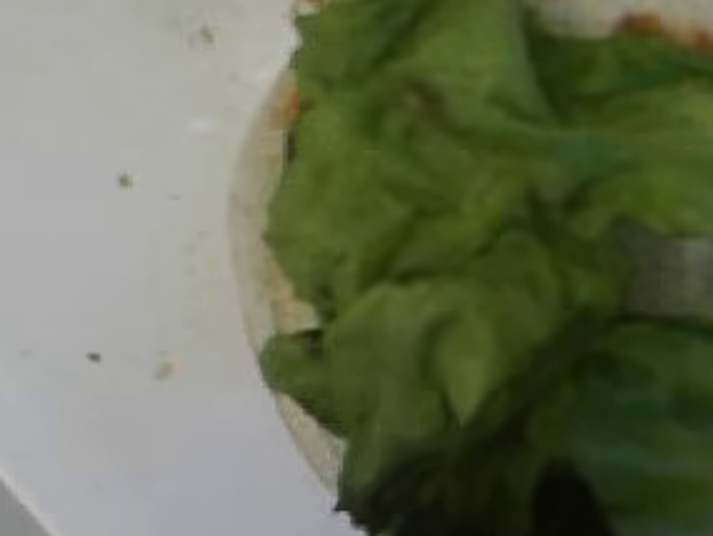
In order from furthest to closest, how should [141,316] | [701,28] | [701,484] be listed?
[141,316], [701,28], [701,484]

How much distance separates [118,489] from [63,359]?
22 mm

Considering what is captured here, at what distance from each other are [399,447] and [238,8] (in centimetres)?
8.1

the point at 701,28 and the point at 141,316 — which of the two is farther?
the point at 141,316

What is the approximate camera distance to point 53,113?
18.2 cm

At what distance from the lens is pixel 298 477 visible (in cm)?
18.5

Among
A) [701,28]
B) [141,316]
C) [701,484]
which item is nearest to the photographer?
[701,484]

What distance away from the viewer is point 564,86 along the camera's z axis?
0.138 meters

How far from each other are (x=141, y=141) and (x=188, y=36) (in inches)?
0.67

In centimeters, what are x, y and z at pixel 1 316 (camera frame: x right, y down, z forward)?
(-5.3, 0.7, 19.4)

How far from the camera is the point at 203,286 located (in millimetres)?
182

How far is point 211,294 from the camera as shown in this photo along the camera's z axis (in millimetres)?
182

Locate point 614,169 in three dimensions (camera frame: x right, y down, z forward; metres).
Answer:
(0.027, -0.011, 0.128)

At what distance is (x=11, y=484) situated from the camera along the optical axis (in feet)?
0.663

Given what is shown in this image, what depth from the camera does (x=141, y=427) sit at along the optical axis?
0.191 m

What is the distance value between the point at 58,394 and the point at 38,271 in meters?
0.019

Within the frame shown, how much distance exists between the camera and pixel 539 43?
142 millimetres

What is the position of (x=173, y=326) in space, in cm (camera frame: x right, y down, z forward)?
(-2.7, 0.9, 18.5)

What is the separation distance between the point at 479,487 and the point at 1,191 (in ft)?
0.343

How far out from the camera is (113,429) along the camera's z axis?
19.3 cm

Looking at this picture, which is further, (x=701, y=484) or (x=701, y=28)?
(x=701, y=28)
